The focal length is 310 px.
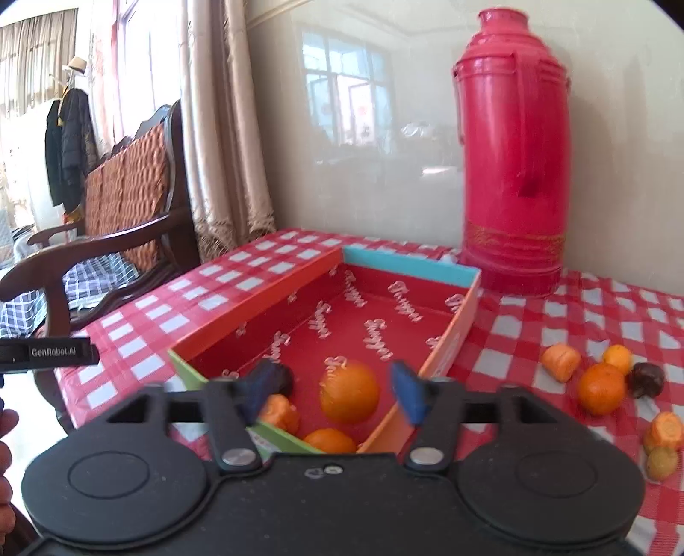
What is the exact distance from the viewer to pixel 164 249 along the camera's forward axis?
78.5 cm

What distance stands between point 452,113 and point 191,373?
49.9 cm

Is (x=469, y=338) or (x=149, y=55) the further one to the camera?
(x=149, y=55)

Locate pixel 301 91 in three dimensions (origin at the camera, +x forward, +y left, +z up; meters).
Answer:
(0.574, 0.070, 0.418)

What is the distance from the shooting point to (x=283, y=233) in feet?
2.135

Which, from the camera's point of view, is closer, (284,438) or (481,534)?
(481,534)

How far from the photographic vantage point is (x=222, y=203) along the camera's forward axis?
2.181ft

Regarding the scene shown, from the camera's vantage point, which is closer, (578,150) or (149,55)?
(578,150)

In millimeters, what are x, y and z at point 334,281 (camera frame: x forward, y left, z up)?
(372, 0, 11)

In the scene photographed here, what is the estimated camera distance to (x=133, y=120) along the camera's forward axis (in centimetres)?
125.3

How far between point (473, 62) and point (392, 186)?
298 millimetres

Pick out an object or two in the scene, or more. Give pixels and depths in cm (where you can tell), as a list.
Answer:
- red cardboard box (411, 265): 33.2 cm
- mandarin (349, 391): 18.5 cm
- tall red thermos (515, 180): 28.9 cm
- dark fruit (648, 380)

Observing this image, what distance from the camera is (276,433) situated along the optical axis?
0.481ft

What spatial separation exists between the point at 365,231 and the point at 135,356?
1.530 ft

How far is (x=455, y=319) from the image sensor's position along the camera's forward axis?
0.218 metres

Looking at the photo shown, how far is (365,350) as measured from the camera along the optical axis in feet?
0.938

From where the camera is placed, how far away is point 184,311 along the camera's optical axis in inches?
15.28
